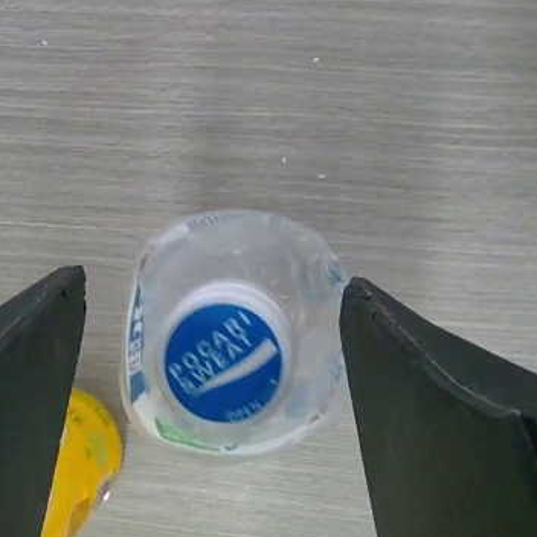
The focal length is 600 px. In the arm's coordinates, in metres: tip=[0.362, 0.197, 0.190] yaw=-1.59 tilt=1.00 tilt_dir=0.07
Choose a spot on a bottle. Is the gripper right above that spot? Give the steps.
Bottle: pixel (234, 360)
Going straight down, the gripper lands at: (209, 288)
Error right in the picture ≈ 0.008 m
Error up in the picture ≈ -0.015 m
Picture right, in the arm's axes = (cos(yaw), sin(yaw)) = (cos(-1.59), sin(-1.59)) = (-0.019, -1.000)
Picture up, in the arm's axes = (-sin(yaw), cos(yaw)) = (1.000, -0.019)
Move = error right × picture right + error up × picture up = 0.008 × (-0.019, -1.000) + (-0.015) × (1.000, -0.019) = (-0.015, -0.008) m
Target = tip + move = (0.362, 0.197) + (-0.015, -0.008) = (0.347, 0.189) m
Length of the move = √((-0.015)² + (-0.008)²) = 0.017 m
Lined up (within 0.02 m)? 0.017 < 0.02, so yes
